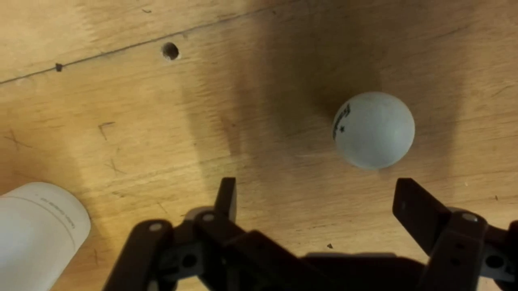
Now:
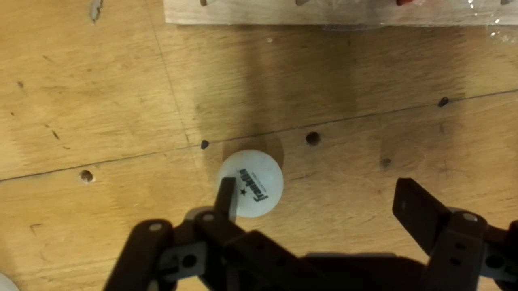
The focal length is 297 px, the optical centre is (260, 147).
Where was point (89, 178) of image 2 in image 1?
[173, 55]
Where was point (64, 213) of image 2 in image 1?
[140, 106]
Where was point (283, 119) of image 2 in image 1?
out of view
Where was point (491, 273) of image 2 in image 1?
on the gripper
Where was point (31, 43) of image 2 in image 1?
out of view
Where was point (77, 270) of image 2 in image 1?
[154, 181]
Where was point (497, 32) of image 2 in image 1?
out of view
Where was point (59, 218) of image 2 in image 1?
[134, 113]
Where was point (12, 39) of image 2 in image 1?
out of view
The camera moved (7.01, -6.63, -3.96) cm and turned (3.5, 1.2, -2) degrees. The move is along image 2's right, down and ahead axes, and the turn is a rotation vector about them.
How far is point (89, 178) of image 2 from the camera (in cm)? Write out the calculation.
Match in image 1: (173, 55)
Lens distortion: small
With the camera's turn undone = (173, 55) rotated by (-3.5, -1.2, 2) degrees = (171, 71)
Shift in y = 71 − 178 = -107 px
Pixels from centre = 71 − 147 = -76 px
Depth = (focal length × move down − pixels from centre × move ahead) / shift = (297 × (-6.63) − (-76) × (-3.96)) / (-107) = (-1969.11 − 300.96) / (-107) = -2270.07 / (-107) = 21.2 cm
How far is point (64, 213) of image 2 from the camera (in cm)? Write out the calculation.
Match in image 1: (140, 106)
Lens distortion: small
With the camera's turn undone = (140, 106) rotated by (-3.5, -1.2, 2) degrees = (135, 120)
Shift in y = 120 − 213 = -93 px
Pixels from centre = 120 − 147 = -27 px
Depth = (focal length × move down − pixels from centre × move ahead) / shift = (297 × (-6.63) − (-27) × (-3.96)) / (-93) = (-1969.11 − 106.92) / (-93) = -2076.03 / (-93) = 22.3 cm
